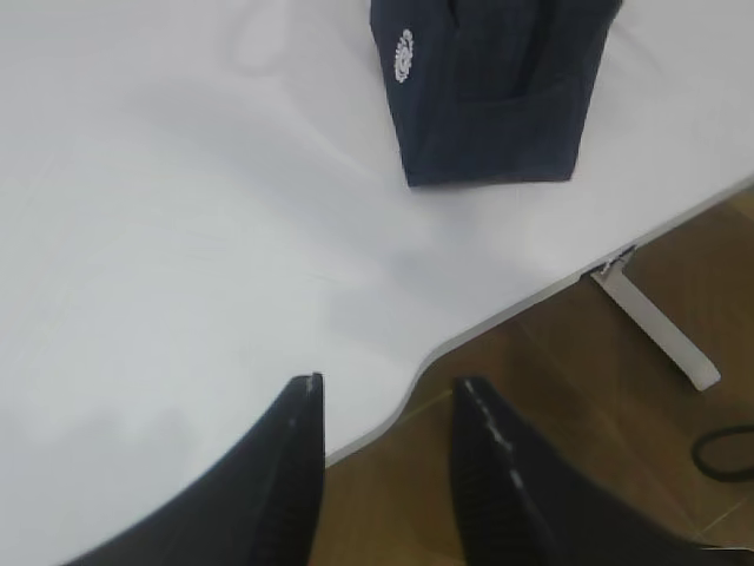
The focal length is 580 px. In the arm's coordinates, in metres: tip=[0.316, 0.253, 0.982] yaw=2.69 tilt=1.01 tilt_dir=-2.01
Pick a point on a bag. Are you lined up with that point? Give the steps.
Bag: pixel (495, 89)
Going straight down, the gripper lands: below the image
Gap right in the image ≈ 0.067 m
Gap up in the image ≈ 0.252 m
Image right, in the arm's axes = (cos(yaw), sin(yaw)) = (cos(2.69), sin(2.69)) = (-0.900, 0.436)
Image up, in the arm's axes = (-sin(yaw), cos(yaw)) = (-0.436, -0.900)
Move = gap right × image right + gap up × image up = 0.067 × (-0.900, 0.436) + 0.252 × (-0.436, -0.900) = (-0.170, -0.198) m
New position = tip + move = (0.316, 0.253) + (-0.170, -0.198) = (0.146, 0.055) m
Distance to move = √((-0.170)² + (-0.198)²) = 0.261 m
Lined up (within 0.02 m)? 0.261 ≥ 0.02, so no
